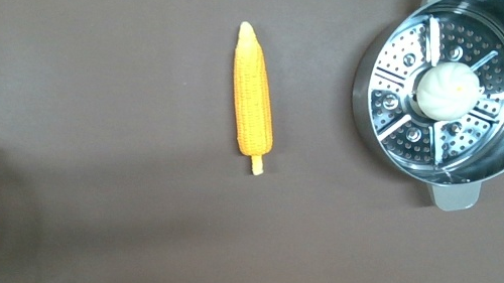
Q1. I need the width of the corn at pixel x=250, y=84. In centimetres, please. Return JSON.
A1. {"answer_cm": 4.6}

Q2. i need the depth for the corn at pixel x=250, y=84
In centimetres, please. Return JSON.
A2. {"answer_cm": 53.2}

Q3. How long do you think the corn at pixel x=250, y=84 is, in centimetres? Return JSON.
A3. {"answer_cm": 21.0}

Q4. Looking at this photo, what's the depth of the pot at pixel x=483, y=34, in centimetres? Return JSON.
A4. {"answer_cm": 54.2}

